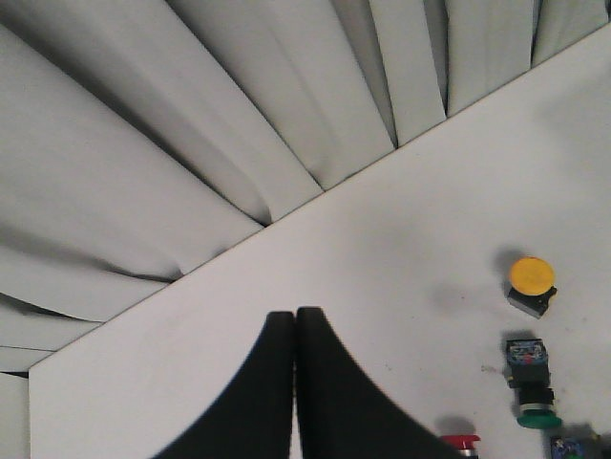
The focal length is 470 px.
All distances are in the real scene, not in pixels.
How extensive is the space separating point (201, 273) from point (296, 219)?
152 mm

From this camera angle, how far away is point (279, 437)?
0.213 ft

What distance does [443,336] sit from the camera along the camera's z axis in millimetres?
515

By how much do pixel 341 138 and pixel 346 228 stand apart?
12.1 cm

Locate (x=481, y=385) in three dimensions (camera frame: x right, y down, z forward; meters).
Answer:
(0.178, 0.178, 0.481)

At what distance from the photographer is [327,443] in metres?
0.064

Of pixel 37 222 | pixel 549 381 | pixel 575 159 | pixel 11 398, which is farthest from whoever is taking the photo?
pixel 11 398

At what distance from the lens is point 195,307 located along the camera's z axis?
2.105 feet

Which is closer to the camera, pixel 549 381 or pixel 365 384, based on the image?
pixel 365 384

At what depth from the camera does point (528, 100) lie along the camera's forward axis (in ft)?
1.977

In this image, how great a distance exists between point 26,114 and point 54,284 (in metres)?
0.263

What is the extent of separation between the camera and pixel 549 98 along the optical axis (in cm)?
59.4

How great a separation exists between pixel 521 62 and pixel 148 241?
1.699ft

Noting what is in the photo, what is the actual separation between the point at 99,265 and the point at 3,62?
12.00 inches

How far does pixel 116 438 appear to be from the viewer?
23.93 inches

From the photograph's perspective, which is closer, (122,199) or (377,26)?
(377,26)

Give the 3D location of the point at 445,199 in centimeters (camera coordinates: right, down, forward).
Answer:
(17.2, -1.3, 58.0)

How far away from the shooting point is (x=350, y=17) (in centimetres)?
44.7

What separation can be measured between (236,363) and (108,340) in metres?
0.213

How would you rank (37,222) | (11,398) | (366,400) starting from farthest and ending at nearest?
(11,398), (37,222), (366,400)

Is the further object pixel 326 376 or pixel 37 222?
pixel 37 222

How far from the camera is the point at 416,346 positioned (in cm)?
52.1

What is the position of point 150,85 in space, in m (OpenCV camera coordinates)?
(-0.132, -0.106, 0.402)
